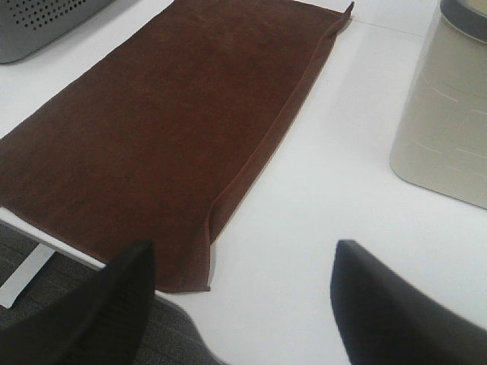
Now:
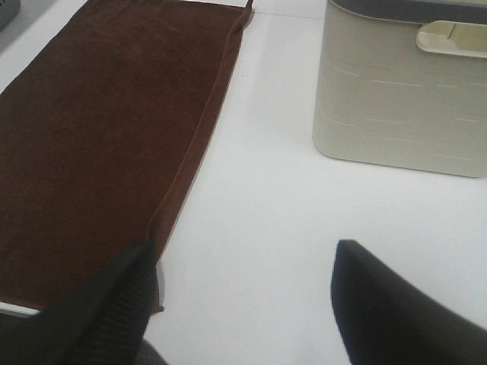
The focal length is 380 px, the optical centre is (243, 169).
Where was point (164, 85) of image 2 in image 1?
[249, 77]
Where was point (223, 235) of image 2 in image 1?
[279, 233]
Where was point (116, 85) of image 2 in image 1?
[205, 69]
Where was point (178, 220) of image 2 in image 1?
[238, 209]
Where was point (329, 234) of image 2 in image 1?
[387, 257]
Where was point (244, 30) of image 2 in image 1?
[338, 35]
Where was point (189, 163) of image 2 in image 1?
[259, 157]
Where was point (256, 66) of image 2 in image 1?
[343, 74]
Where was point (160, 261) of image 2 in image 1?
[215, 242]
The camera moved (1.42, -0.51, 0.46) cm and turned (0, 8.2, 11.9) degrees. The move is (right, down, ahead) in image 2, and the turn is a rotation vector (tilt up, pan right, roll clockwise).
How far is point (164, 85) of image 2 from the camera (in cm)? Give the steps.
In image 1: (249, 77)
Lens distortion: small
With the camera's turn undone = (249, 77) rotated by (0, -8.2, -11.9) degrees = (175, 82)
Parallax in x = 175 − 164 = 11 px
Pixels from centre = 175 − 243 = -68 px
Depth = (focal length × move right − pixels from centre × move ahead) / parallax = (380 × 1.42 − (-68) × 0.46) / 11 = (539.6 − (-31.28)) / 11 = 570.88 / 11 = 51.9 cm
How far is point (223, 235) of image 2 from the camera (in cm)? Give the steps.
In image 1: (279, 233)
Lens distortion: small
With the camera's turn undone = (279, 233) rotated by (0, -8.2, -11.9) degrees = (237, 230)
Parallax in x = 237 − 223 = 14 px
Pixels from centre = 237 − 243 = -6 px
Depth = (focal length × move right − pixels from centre × move ahead) / parallax = (380 × 1.42 − (-6) × 0.46) / 14 = (539.6 − (-2.76)) / 14 = 542.36 / 14 = 38.7 cm
